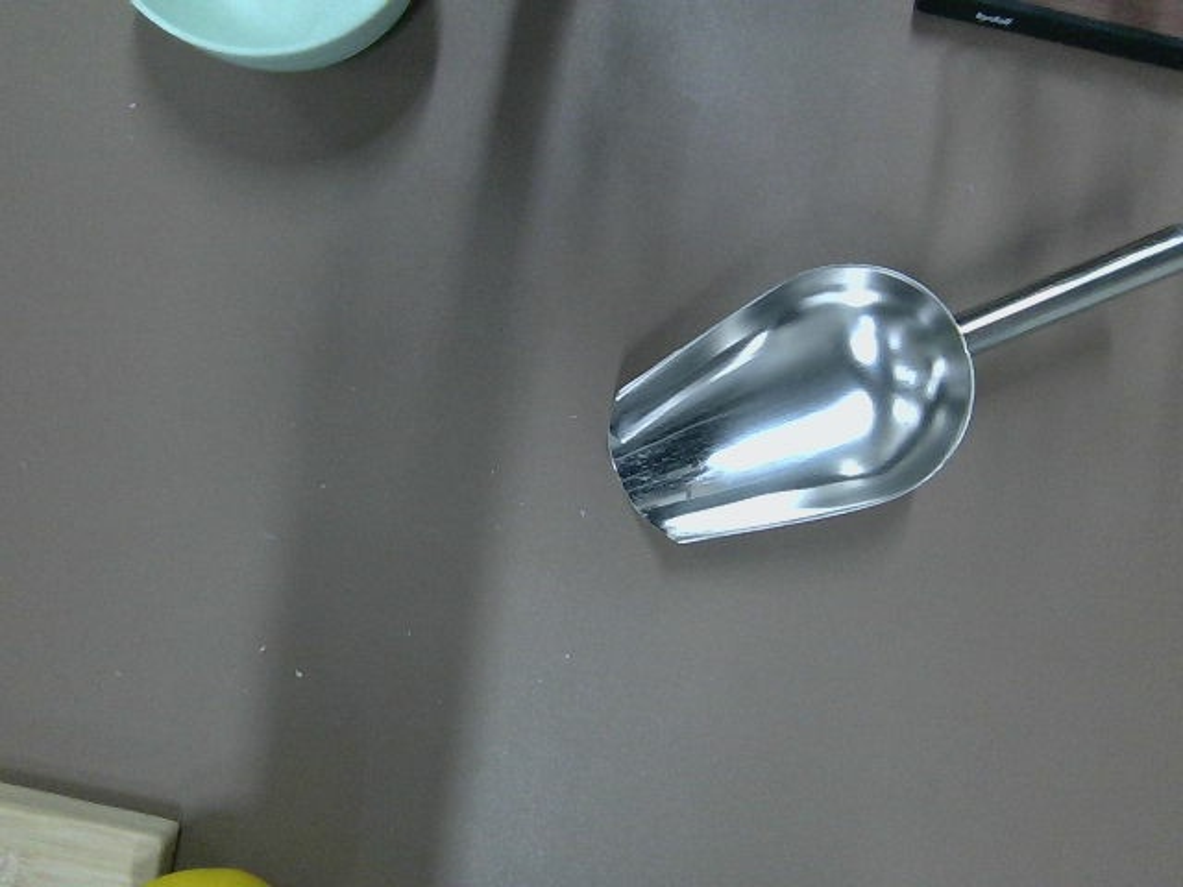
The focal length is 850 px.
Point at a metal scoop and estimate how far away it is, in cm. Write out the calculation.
Pixel: (823, 398)
Edge pixels: (879, 267), (929, 478)
Apparent size = sqrt((929 - 879)^2 + (478 - 267)^2) = 217 px
Physical size: about 8.7 cm
Depth = focal length * physical size / apparent size = 850 * 8.7 / 217 = 34.1 cm
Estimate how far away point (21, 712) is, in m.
0.375
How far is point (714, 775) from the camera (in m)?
0.378
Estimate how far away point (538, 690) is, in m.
0.378
